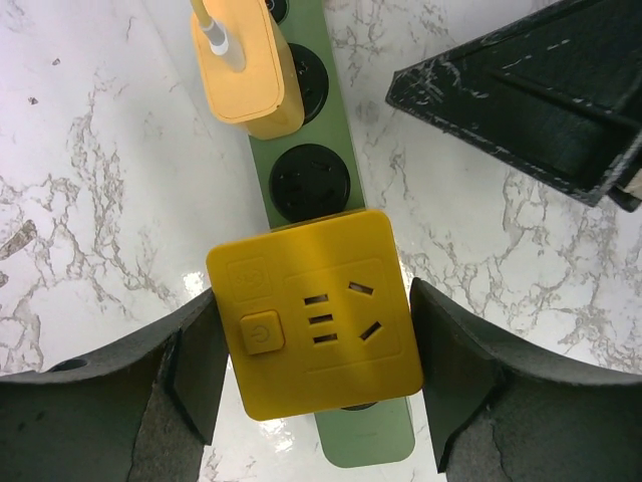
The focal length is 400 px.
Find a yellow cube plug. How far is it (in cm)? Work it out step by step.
Location: (311, 293)
Endpoints: (294, 226), (335, 408)
Size in the image = sqrt((335 - 294)**2 + (408 - 226)**2) = 187 px
Actual size ~ 5.8 cm
Distance from the camera = focal length * actual size / size in the image = 400 * 5.8 / 187 = 12.4 cm
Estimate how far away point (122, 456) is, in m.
0.069
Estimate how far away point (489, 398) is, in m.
0.077
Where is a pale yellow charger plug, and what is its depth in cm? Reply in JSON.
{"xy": [257, 97], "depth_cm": 13.1}
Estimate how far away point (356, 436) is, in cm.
19.3
